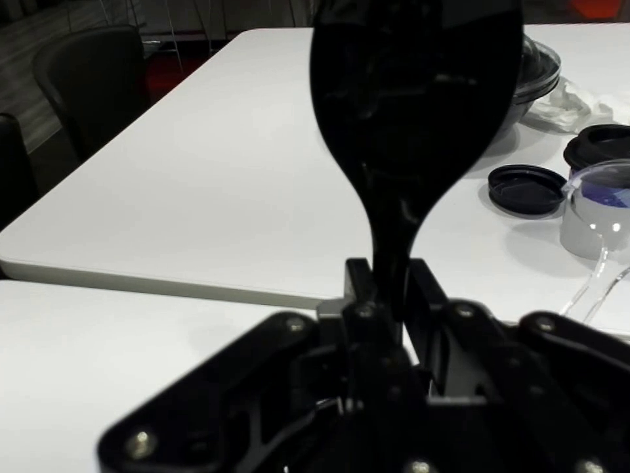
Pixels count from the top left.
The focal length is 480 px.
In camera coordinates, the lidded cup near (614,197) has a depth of 0.401 metres.
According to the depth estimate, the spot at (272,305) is 0.441 metres from the camera.
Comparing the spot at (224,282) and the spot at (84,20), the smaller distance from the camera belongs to the spot at (224,282).
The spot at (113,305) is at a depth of 0.440 metres.
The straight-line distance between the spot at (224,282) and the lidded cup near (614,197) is 0.340 metres.
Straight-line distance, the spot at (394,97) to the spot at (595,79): 0.824 metres.
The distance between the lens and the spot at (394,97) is 0.129 metres.
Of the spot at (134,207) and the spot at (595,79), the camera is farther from the spot at (595,79).
